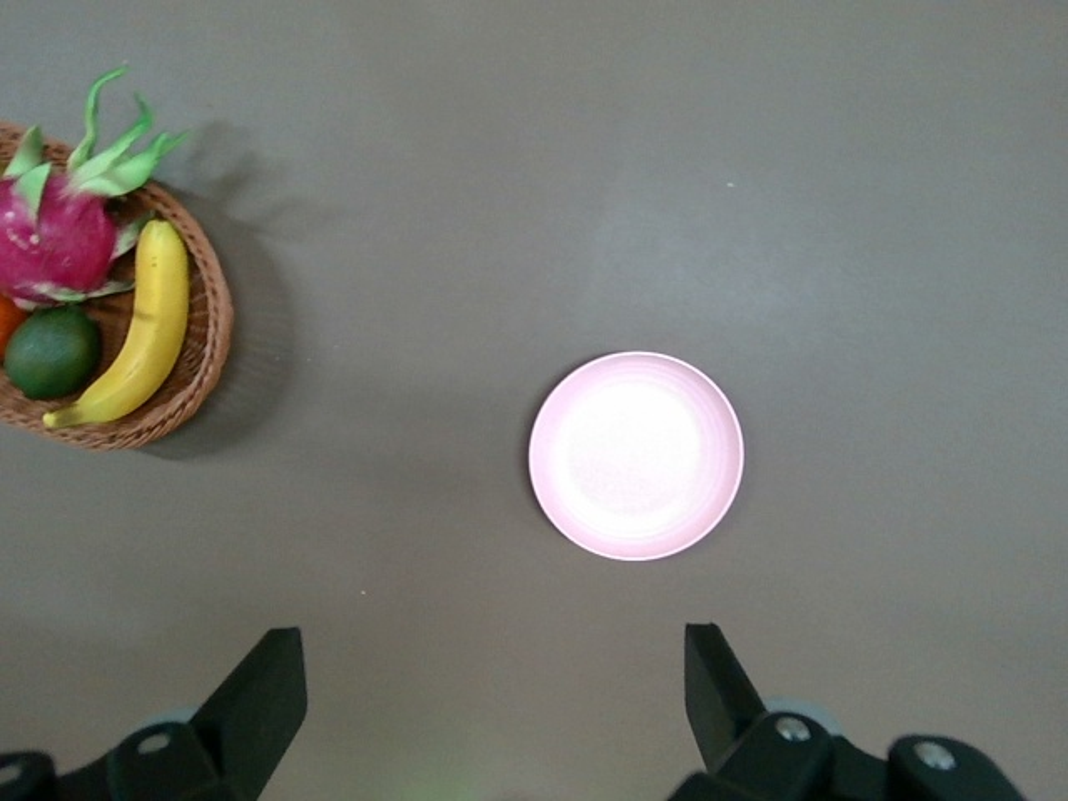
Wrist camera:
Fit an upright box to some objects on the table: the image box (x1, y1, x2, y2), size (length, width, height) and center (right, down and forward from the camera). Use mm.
- pink plate: [529, 352, 744, 561], [193, 191, 19], [95, 53, 608] mm

